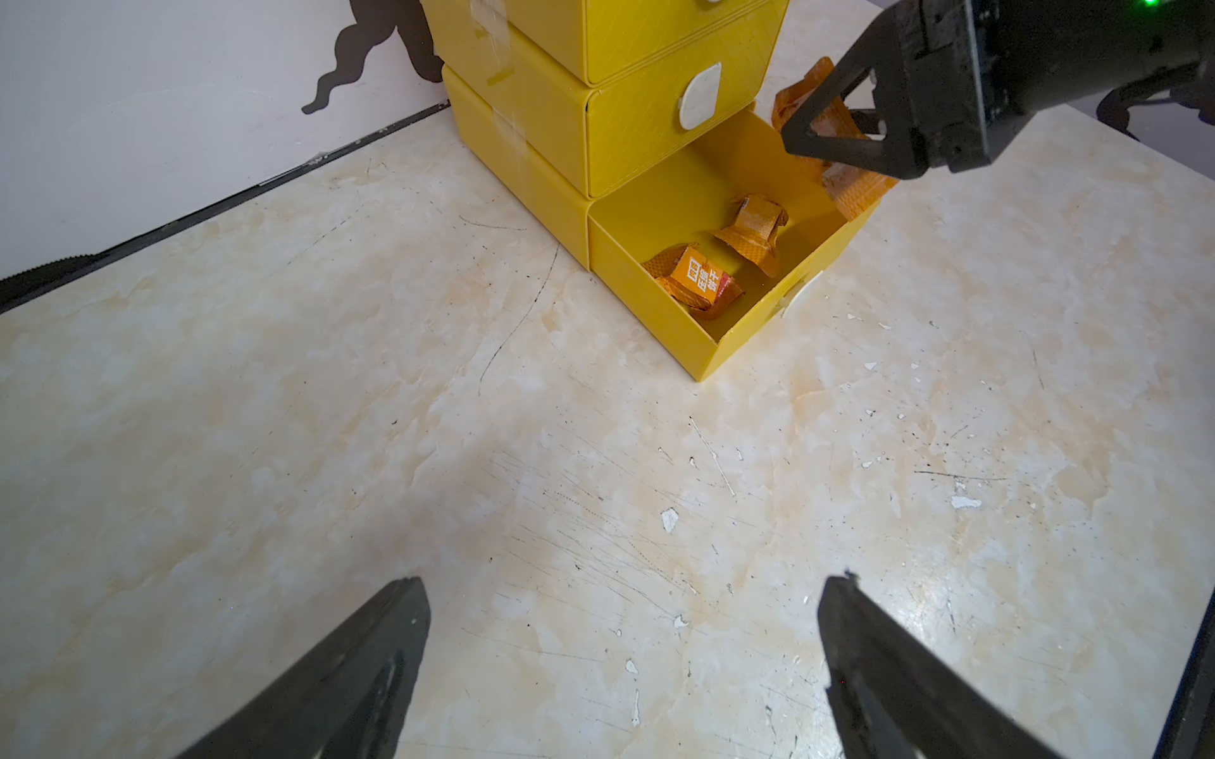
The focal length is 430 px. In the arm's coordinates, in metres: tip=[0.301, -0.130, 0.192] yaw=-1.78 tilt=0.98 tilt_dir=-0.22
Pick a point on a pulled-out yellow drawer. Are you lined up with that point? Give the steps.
Pulled-out yellow drawer: at (668, 209)
Spot straight below the gripper: (609, 611)
Error right in the image ≈ 0.054 m
Error up in the image ≈ 0.307 m
Image right, in the arm's axes = (cos(yaw), sin(yaw)) = (cos(-1.78), sin(-1.78)) = (-0.208, -0.978)
Image up, in the arm's axes = (-sin(yaw), cos(yaw)) = (0.978, -0.208)
Move = error right * image right + error up * image up = 0.054 * (-0.208, -0.978) + 0.307 * (0.978, -0.208) = (0.289, -0.117) m
Target = tip + move = (0.301, -0.130) + (0.289, -0.117) = (0.590, -0.247) m
Distance to move = sqrt(0.289^2 + (-0.117)^2) = 0.312 m
Lined up (within 0.02 m)? 0.312 >= 0.02, so no
